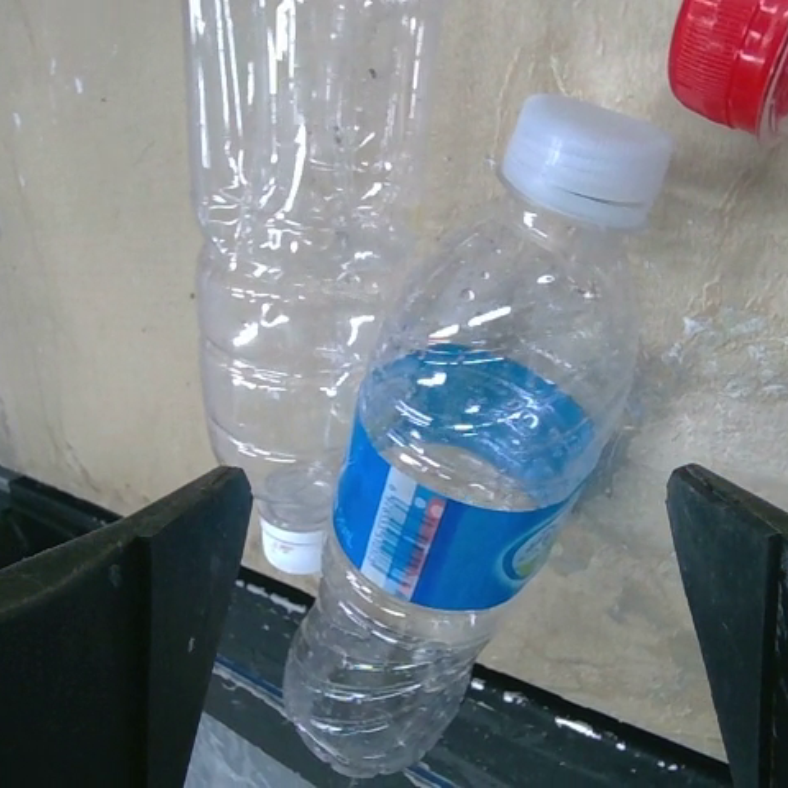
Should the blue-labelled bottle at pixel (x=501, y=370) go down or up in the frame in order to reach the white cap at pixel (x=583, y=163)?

up

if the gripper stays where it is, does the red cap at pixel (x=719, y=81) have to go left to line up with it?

yes

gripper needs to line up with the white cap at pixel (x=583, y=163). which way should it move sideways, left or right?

right

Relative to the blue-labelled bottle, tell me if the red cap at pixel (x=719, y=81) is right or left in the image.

right

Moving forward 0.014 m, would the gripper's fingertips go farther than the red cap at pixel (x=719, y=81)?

no

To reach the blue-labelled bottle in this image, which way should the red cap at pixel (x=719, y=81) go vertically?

down

